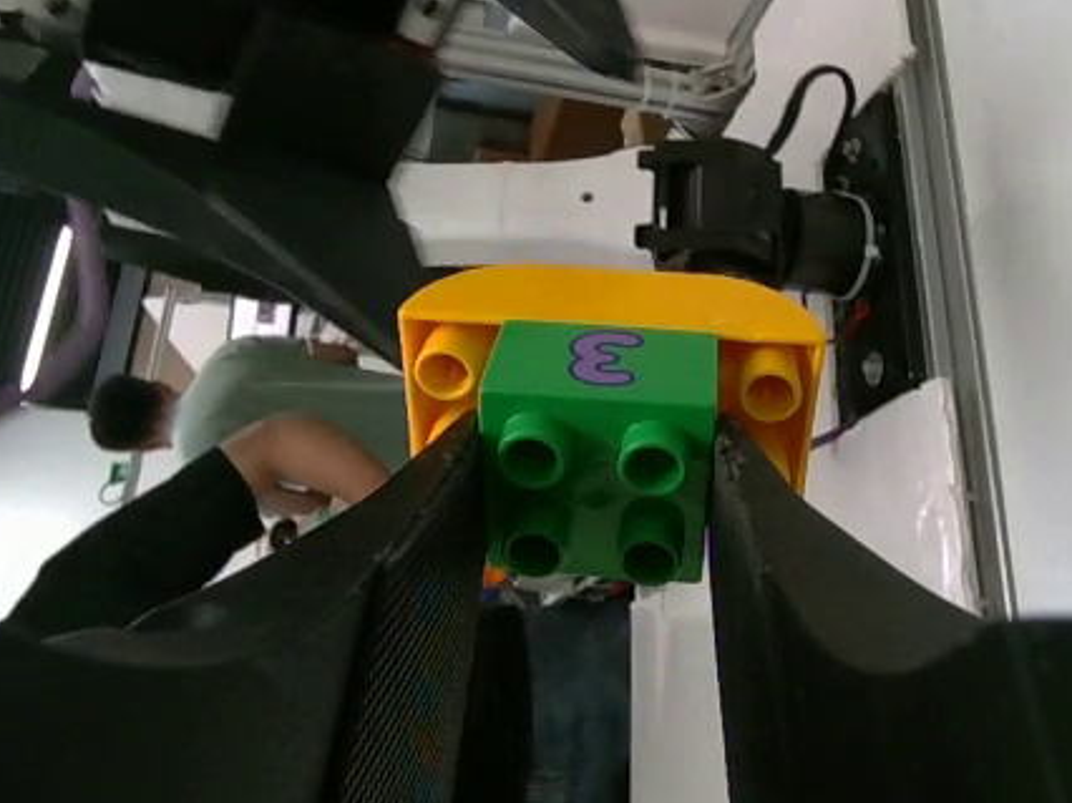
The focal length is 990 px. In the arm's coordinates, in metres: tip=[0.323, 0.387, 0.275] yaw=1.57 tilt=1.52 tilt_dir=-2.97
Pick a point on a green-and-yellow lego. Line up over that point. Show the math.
Green-and-yellow lego: at (602, 446)
Spot straight below the gripper: right of the image
Gap right in the image ≈ 0.014 m, ignoring height (the point only appears left of the landing spot because of the viewpoint)
Gap up in the image ≈ -0.010 m
Image right, in the arm's axes = (cos(yaw), sin(yaw)) = (cos(1.57), sin(1.57)) = (0.001, 1.000)
Image up, in the arm's axes = (-sin(yaw), cos(yaw)) = (-1.000, 0.001)
Move = gap right × image right + gap up × image up = 0.014 × (0.001, 1.000) + (-0.010) × (-1.000, 0.001) = (0.010, 0.014) m
New position = tip + move = (0.323, 0.387) + (0.010, 0.014) = (0.333, 0.401) m
Length of the move = √(0.010² + 0.014²) = 0.017 m
Already lined up (within 0.02 m)? 0.017 < 0.02, so yes
